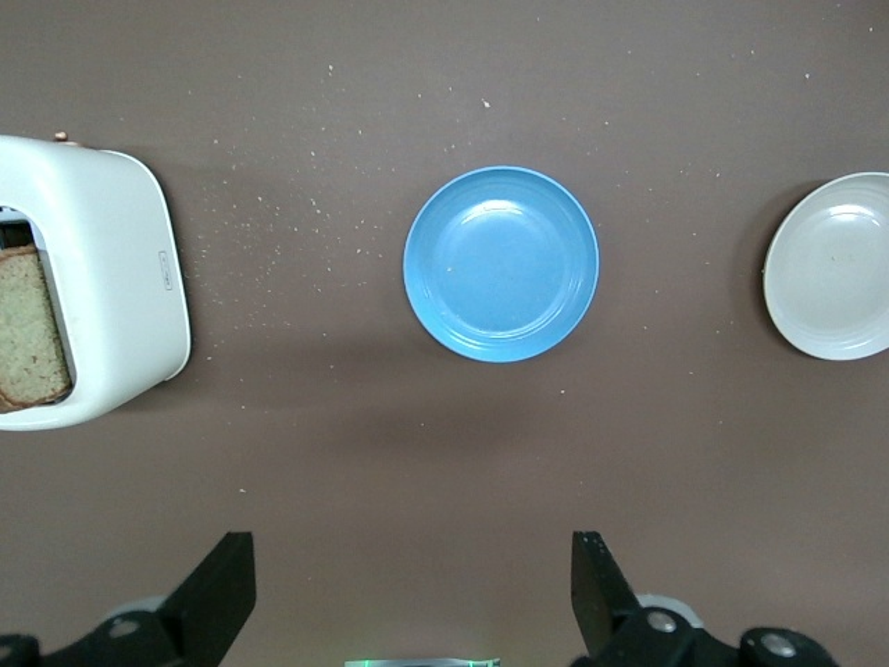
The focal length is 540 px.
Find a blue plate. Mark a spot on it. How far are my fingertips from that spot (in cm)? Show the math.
Where the fingertips would meet: at (415, 542), depth ~ 16.4 cm
Blue plate: at (502, 250), depth ~ 56.0 cm
Ahead = object depth - fingertip depth = 56.0 - 16.4 = 39.6 cm
Right of the fingertips ~ 6.5 cm
Down from the fingertips ~ -15.4 cm
Total distance = sqrt(ahead**2 + right**2 + down**2) = sqrt(39.6**2 + 6.5**2 + (-15.4)**2) = 43.0 cm
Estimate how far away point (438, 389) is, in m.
0.599
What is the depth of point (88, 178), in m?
0.416
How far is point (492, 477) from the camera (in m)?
0.625
